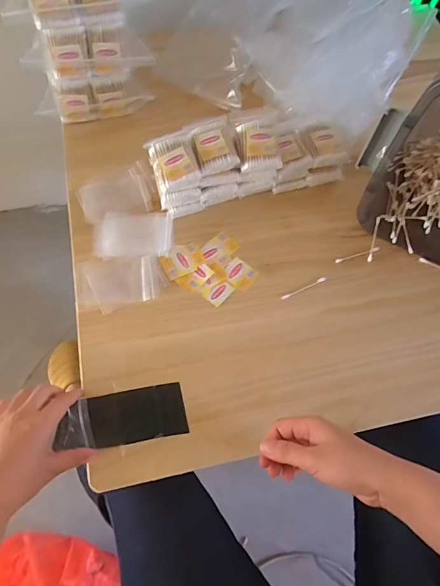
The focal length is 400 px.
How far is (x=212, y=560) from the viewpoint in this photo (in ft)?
1.468

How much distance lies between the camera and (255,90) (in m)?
0.671

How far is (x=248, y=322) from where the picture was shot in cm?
54.1

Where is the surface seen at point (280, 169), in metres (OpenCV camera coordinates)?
(0.087, -0.178, 0.571)

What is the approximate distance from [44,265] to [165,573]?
846mm

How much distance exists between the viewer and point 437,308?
53.9 centimetres

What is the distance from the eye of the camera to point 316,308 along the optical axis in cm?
55.1

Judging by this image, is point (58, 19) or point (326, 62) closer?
point (58, 19)

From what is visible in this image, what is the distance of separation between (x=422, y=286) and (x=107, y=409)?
1.478 ft

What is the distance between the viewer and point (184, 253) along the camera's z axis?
57.3 centimetres

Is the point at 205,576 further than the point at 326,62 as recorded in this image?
No

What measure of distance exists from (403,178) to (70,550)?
838 mm

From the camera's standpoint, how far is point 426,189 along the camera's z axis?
0.607 meters

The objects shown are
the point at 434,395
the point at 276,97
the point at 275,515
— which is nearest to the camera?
the point at 434,395

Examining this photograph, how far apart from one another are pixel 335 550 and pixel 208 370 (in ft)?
1.861

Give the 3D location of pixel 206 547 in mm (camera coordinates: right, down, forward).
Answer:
(-15, 292, 455)

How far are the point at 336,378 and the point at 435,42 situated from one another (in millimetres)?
751

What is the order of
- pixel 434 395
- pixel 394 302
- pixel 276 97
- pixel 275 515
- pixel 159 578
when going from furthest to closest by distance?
pixel 275 515, pixel 276 97, pixel 394 302, pixel 434 395, pixel 159 578

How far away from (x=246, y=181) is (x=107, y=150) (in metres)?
0.322

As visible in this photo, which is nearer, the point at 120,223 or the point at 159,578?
the point at 159,578

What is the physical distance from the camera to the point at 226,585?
43.3 cm

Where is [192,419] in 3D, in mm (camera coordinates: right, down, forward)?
(-34, 155, 487)

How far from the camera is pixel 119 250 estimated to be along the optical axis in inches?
22.32
